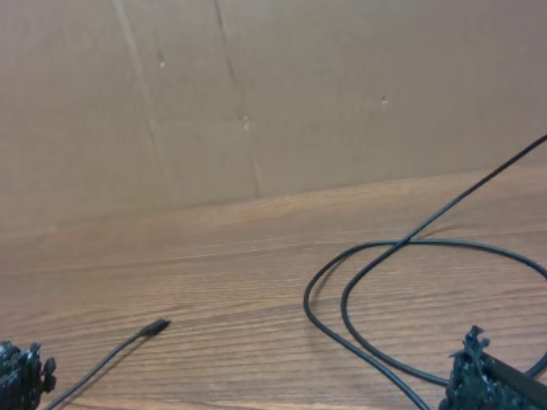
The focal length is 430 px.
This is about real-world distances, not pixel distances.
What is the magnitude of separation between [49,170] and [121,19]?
293 millimetres

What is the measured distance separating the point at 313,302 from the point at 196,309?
0.121 m

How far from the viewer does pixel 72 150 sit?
0.687 m

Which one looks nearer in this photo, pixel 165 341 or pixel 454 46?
pixel 165 341

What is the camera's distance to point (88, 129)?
0.666 m

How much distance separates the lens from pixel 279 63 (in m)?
0.579

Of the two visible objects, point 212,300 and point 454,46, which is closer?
point 212,300

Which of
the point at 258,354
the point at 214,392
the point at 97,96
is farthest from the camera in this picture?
the point at 97,96

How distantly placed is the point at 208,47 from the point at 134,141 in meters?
0.189

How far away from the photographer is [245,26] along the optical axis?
0.566 metres

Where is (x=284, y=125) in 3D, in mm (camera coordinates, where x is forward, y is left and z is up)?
(613, -15, 113)

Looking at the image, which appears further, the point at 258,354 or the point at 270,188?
the point at 270,188

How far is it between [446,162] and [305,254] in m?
0.254

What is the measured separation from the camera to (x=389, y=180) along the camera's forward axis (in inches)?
24.36

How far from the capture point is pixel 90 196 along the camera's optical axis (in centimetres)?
71.9

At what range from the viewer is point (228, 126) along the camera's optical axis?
2.058 feet

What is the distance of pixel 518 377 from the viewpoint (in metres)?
0.078

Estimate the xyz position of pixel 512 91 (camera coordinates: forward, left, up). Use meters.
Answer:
(0.548, -0.295, 0.141)

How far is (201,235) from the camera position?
23.01 inches

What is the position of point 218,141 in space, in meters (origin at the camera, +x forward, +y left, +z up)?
(0.639, 0.083, 0.095)

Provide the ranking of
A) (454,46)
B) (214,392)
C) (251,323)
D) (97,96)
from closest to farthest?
(214,392)
(251,323)
(454,46)
(97,96)

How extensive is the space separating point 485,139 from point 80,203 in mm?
640

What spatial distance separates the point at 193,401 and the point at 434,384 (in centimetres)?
17.8
